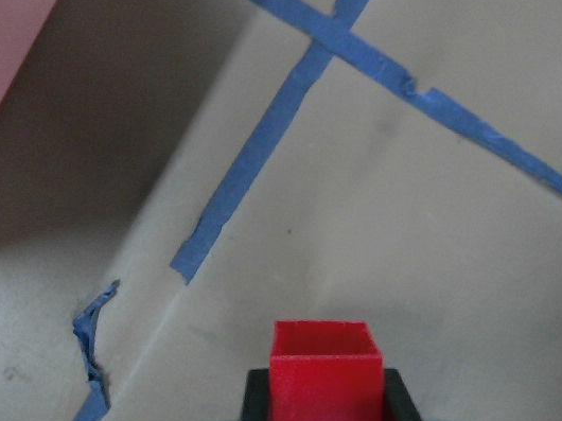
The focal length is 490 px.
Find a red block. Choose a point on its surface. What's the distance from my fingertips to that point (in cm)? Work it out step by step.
Where the fingertips would meet: at (322, 400), depth ≈ 16.0 cm
Red block: at (325, 363), depth ≈ 13.4 cm
Forward = object depth − fingertip depth = 13.4 − 16.0 = -2.6 cm
Right of the fingertips ≈ -0.1 cm
Down from the fingertips ≈ -2.0 cm
Total distance = √(forward² + right² + down²) = √((-2.6)² + (-0.1)² + (-2.0)²) = 3.3 cm
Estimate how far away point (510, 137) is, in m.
0.186
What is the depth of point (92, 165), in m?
0.183
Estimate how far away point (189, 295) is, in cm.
18.8
